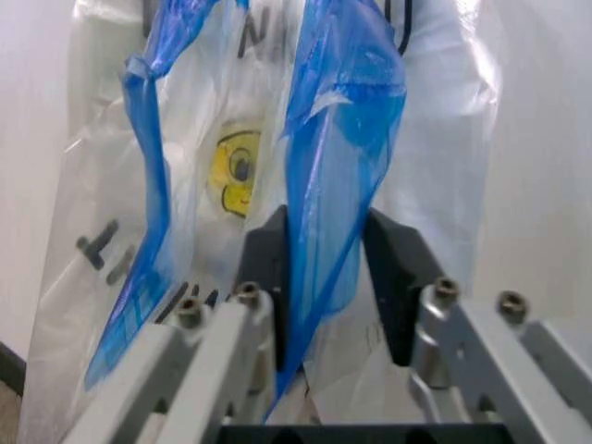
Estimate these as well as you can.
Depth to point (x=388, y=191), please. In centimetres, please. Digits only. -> 18.3
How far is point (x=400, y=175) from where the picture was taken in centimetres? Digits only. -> 17.2
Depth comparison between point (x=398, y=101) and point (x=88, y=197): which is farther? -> point (x=88, y=197)
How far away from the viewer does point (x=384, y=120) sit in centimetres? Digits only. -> 12.0
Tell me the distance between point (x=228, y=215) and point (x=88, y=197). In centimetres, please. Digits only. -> 14.0
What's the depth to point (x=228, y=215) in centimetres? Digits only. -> 24.4
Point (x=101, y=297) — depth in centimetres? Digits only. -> 27.7
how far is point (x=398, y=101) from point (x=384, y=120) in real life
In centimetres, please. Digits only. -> 0.9
